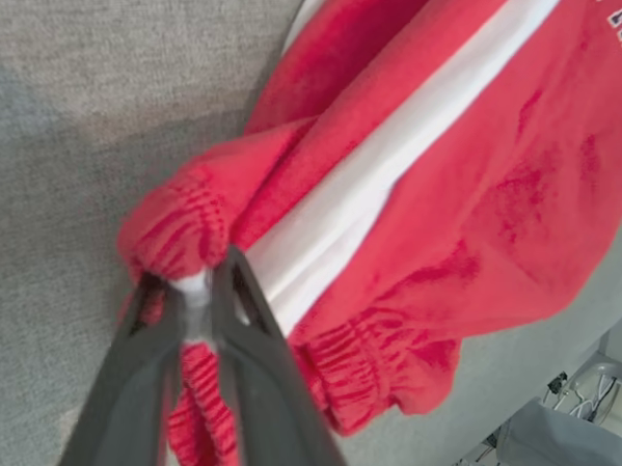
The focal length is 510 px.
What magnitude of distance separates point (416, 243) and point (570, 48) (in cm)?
11.6

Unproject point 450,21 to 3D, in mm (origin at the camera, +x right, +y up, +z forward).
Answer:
(39, 60, 150)

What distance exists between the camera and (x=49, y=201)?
122mm

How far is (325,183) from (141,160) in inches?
2.02

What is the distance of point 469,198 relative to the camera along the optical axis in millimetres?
188

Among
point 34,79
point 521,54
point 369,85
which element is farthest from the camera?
point 521,54

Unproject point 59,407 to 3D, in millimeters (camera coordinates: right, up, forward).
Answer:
(-72, -51, 142)

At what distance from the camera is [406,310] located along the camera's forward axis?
188 mm

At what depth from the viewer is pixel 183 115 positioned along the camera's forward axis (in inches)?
5.61

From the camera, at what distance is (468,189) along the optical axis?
0.608ft

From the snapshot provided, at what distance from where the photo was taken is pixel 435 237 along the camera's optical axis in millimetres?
182

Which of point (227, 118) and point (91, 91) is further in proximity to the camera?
point (227, 118)

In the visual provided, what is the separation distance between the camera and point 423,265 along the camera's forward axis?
187 millimetres

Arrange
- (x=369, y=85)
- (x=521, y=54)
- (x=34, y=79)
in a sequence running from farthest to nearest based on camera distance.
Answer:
(x=521, y=54)
(x=369, y=85)
(x=34, y=79)

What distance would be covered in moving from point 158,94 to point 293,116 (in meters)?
0.042

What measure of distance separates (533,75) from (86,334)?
17.9cm

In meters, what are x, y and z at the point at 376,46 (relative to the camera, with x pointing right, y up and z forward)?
(0.020, 0.057, 0.160)

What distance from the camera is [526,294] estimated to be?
23.3cm

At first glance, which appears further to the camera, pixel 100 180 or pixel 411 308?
pixel 411 308

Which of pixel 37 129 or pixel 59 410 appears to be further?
pixel 59 410

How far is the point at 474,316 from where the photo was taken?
0.691ft

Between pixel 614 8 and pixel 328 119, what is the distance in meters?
0.175

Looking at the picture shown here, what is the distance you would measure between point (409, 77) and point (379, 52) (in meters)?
0.011
